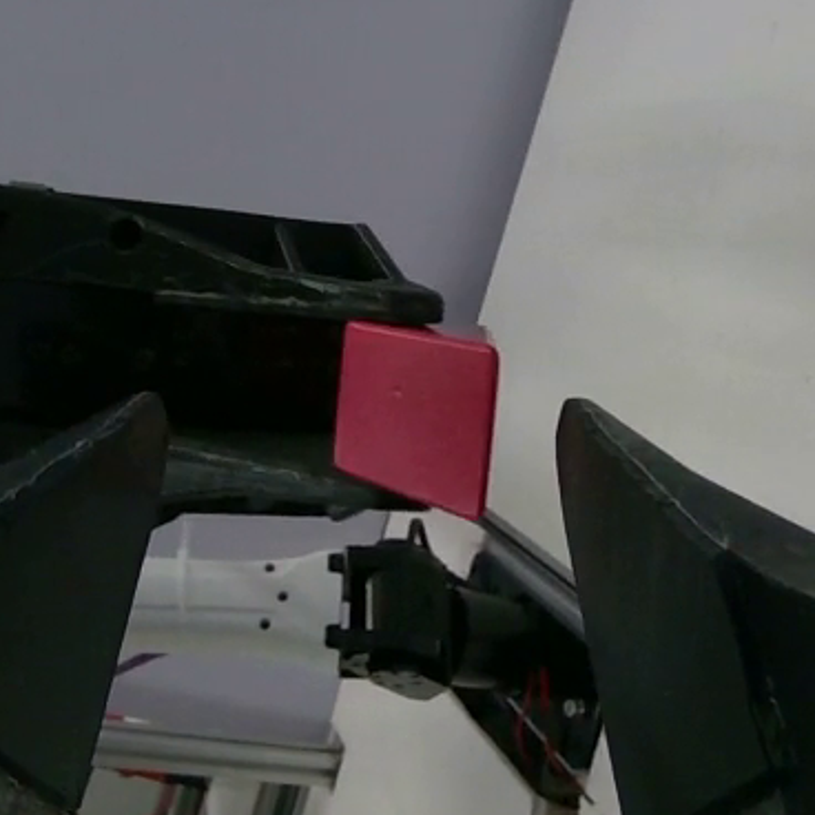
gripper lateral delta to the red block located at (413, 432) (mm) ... 10 right
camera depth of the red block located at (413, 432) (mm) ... 151
